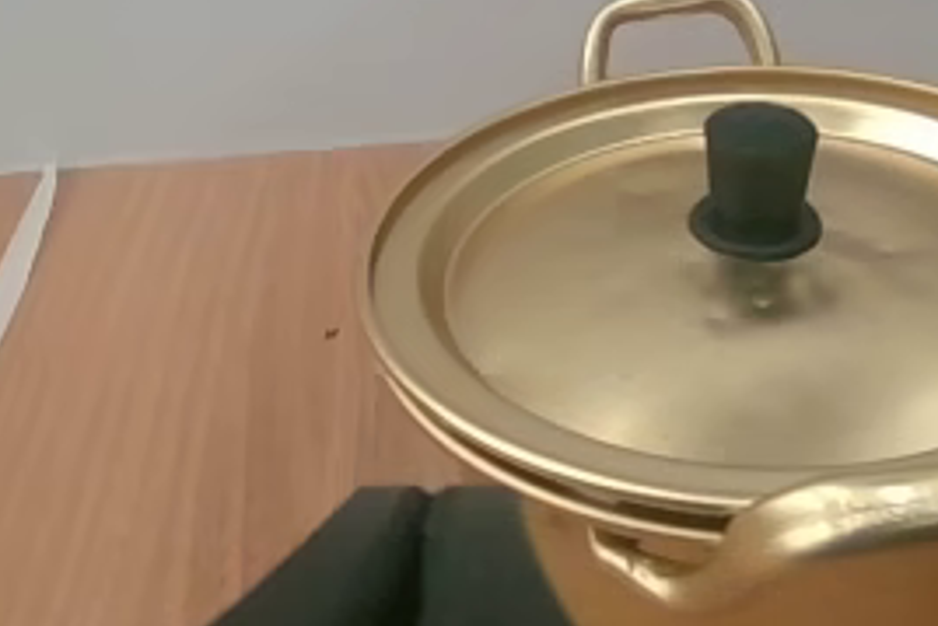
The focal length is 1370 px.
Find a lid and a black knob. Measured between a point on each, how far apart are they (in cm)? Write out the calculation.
Lid: at (722, 285), depth ~ 27.4 cm
Black knob: at (754, 215), depth ~ 27.9 cm
Gap across the image ~ 1.6 cm
Depth gap = 27.9 - 27.4 = 0.5 cm
Straight-line distance = sqrt(gap across the image**2 + depth gap**2) = sqrt(1.6**2 + 0.5**2) = 1.7 cm
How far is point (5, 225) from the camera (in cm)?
46.3
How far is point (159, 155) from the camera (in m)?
0.50
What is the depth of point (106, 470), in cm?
35.0
